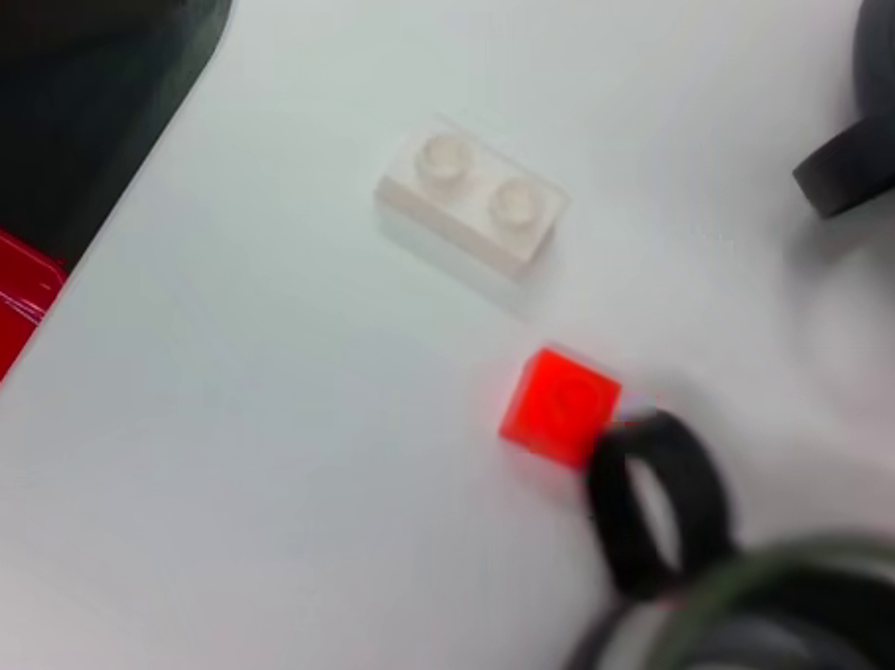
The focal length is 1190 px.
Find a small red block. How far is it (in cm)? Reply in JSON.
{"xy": [554, 402], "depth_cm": 20.9}
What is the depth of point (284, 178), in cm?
22.6
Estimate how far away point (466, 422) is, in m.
0.214
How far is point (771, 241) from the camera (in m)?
0.231
